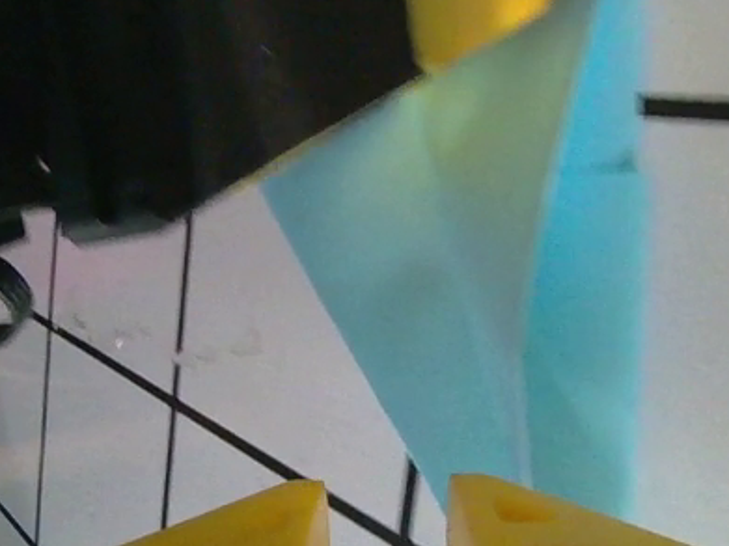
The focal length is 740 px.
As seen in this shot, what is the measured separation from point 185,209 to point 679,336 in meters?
0.08

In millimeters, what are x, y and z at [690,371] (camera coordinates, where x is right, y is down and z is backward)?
(54, 16, -121)

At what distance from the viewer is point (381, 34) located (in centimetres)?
10.2

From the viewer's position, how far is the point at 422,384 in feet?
0.54

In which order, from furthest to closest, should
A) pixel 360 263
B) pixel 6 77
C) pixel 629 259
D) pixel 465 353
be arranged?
1. pixel 360 263
2. pixel 465 353
3. pixel 629 259
4. pixel 6 77

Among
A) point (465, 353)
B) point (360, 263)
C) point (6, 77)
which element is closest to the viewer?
point (6, 77)

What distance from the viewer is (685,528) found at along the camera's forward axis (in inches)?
4.85

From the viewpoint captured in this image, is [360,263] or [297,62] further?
[360,263]

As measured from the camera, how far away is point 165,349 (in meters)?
0.24

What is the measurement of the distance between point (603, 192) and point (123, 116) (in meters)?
0.08

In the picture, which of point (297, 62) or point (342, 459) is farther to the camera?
point (342, 459)

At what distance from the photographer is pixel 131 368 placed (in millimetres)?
258

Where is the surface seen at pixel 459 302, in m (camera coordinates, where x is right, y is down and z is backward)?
(0.020, 0.006, -0.155)

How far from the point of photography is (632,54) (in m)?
0.13

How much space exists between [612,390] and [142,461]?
0.18 meters

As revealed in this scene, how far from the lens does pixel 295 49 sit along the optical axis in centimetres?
10.1

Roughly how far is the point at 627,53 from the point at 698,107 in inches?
0.64

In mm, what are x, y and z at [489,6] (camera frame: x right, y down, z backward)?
(19, -41, -112)

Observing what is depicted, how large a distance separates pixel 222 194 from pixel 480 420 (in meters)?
0.08

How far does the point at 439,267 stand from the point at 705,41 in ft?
0.22

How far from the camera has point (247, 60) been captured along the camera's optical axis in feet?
0.33

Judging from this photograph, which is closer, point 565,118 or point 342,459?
point 565,118

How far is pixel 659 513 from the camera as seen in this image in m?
0.13
